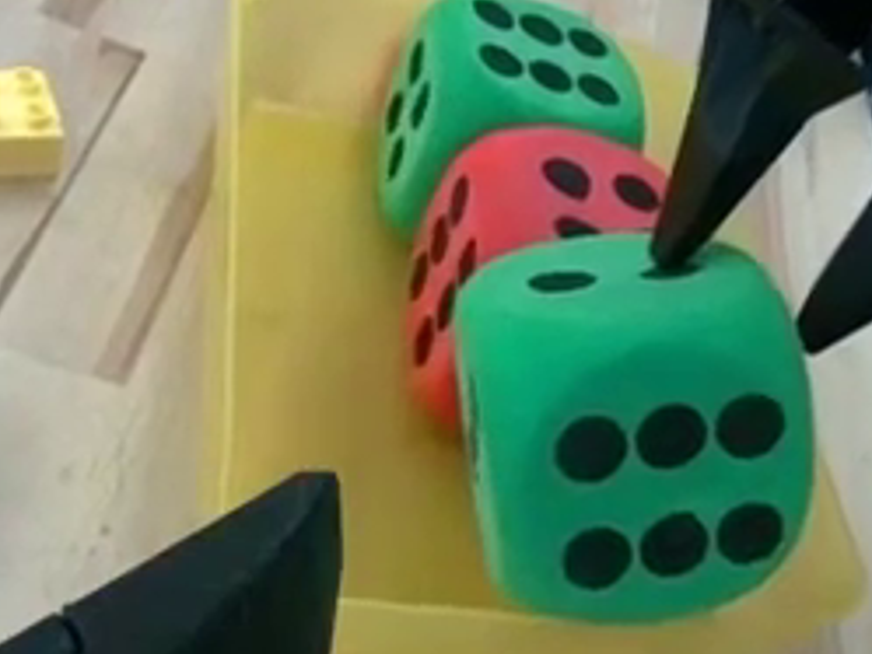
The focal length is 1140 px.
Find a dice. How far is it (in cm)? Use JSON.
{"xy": [632, 424], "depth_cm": 26.8}
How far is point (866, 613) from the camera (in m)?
0.411
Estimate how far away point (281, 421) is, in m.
0.363
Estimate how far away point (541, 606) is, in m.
0.279
